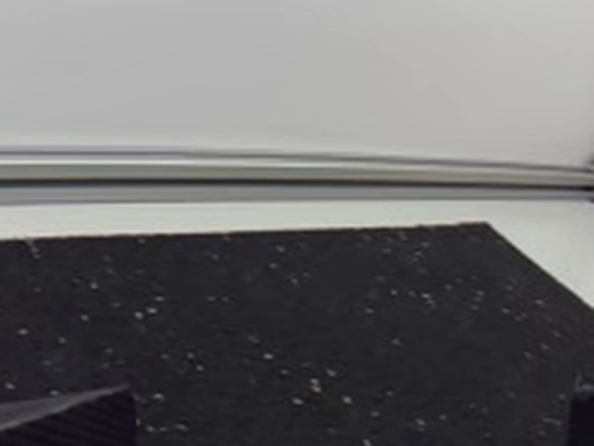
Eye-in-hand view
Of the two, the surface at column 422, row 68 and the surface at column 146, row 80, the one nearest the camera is the surface at column 146, row 80.
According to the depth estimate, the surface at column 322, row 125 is 72.7 centimetres from the camera.
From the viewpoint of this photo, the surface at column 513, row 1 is 76.5 centimetres away.
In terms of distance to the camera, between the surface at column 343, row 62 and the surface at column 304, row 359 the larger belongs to the surface at column 343, row 62.
